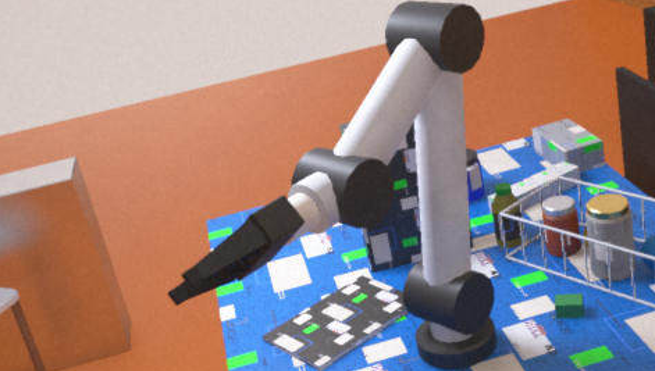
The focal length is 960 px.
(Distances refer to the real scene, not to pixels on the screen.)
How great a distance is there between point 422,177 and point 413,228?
1.239 ft

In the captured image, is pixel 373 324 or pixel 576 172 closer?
pixel 373 324

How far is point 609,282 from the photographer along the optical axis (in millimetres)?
1561

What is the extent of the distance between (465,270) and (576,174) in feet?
1.99

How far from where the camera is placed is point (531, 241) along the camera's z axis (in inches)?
69.97

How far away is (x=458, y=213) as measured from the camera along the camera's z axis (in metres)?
1.41

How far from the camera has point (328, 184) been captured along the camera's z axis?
1.27m

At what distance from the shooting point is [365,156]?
1.29m

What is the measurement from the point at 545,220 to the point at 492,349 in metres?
0.31

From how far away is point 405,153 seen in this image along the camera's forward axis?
171.7 centimetres

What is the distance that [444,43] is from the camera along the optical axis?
130.4cm

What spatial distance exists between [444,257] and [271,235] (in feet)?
1.19

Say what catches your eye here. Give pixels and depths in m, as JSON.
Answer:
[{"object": "bottle", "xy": [508, 223], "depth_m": 1.758}, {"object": "block", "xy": [569, 306], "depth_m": 1.523}, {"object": "box", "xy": [569, 145], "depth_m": 2.004}, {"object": "jar", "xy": [563, 221], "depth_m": 1.672}]

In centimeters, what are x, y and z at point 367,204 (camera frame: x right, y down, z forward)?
(5.4, 2.6, 128.7)

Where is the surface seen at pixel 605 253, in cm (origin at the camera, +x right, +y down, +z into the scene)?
(46.3, 11.4, 157.9)

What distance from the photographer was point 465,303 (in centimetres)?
143.4
